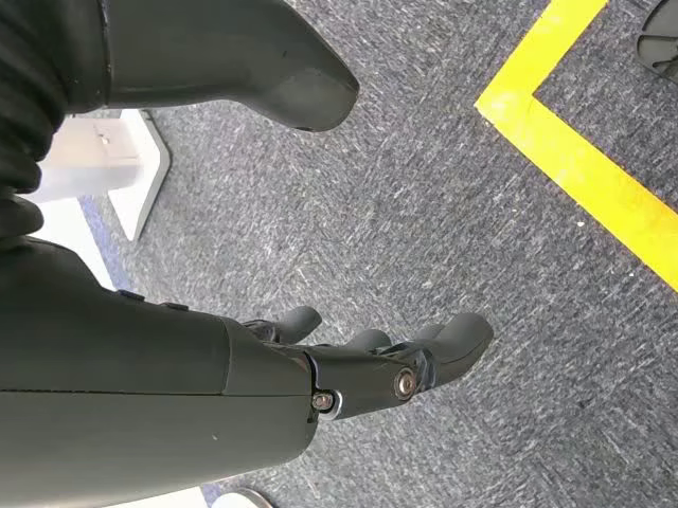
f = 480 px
Can you tell how far the point at (360, 305) is from the camera?
a. 215.8 in
b. 105.7 in
c. 51.8 in
d. 25.4 in

d

The point at (152, 197) or the point at (622, 288), which one's closer?
a. the point at (152, 197)
b. the point at (622, 288)

b

Would you say the point at (326, 295) is behind the point at (607, 37), depth-wise, from the camera's view?
a. No
b. Yes

b

